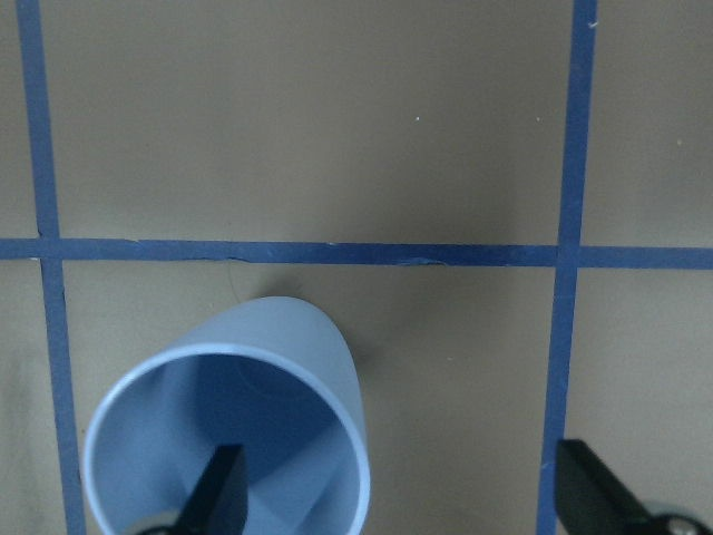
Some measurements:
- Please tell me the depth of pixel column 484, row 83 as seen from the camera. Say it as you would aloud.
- two hundred nineteen millimetres
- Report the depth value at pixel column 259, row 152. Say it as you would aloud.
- two hundred twenty-six millimetres
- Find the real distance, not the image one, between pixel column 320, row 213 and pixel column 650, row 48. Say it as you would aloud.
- one hundred fifty-five millimetres
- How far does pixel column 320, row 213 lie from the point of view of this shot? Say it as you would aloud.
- two hundred twenty-nine millimetres
